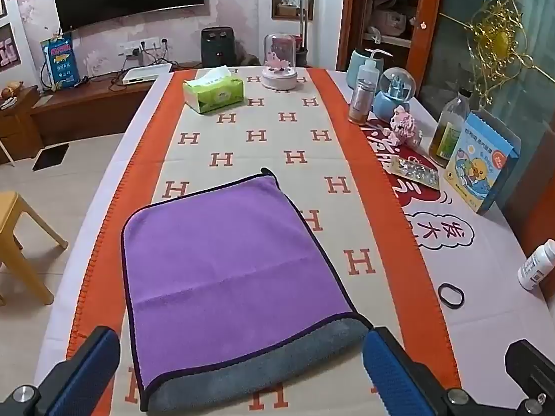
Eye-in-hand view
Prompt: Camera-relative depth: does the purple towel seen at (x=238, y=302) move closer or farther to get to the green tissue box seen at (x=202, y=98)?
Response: Farther.

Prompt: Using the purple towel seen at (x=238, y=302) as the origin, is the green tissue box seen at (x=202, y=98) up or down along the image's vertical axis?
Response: Up.

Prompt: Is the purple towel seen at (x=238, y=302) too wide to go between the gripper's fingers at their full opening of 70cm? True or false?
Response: False.

